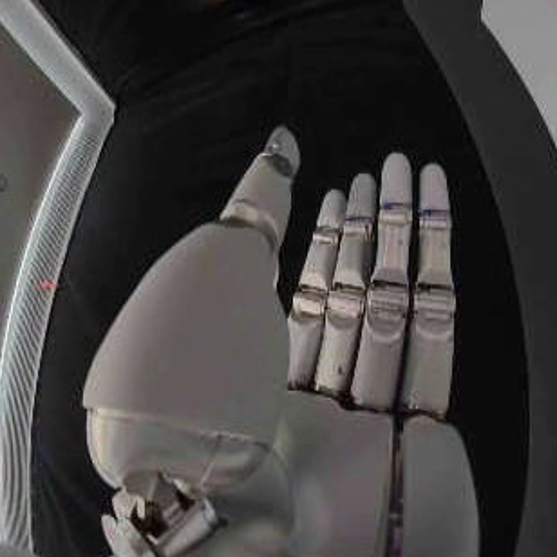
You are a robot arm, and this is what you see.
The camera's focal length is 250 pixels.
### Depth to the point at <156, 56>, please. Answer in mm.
1193

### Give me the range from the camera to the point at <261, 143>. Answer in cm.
80.0

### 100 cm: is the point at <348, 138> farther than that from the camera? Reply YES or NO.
NO

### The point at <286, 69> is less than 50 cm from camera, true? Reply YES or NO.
NO

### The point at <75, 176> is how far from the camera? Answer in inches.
47.1

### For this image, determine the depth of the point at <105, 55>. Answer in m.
1.137

